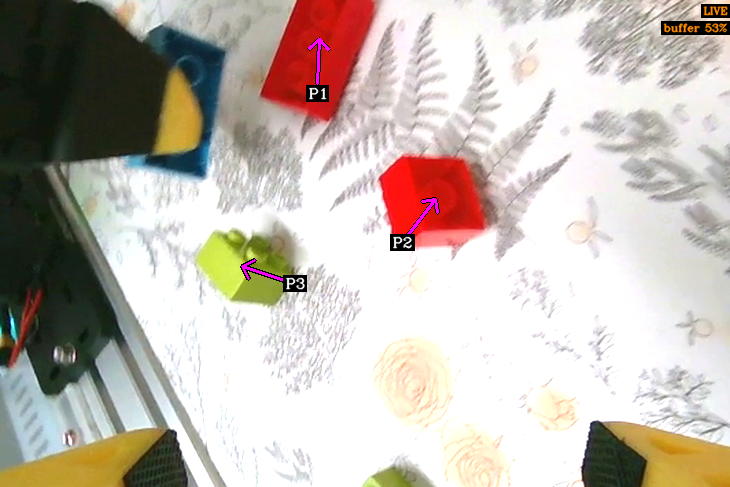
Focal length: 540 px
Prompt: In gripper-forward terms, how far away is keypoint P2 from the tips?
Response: ~12.3 centimeters

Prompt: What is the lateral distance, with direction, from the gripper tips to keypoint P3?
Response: left 6.0 centimeters

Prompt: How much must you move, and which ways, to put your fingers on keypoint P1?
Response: left 2.7 centimeters, then up 5.4 centimeters, then forward 19.9 centimeters

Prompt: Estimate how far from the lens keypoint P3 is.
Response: ~23.9 centimeters

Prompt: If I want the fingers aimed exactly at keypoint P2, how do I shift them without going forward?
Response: right 2.2 centimeters, then up 0.1 centimeters

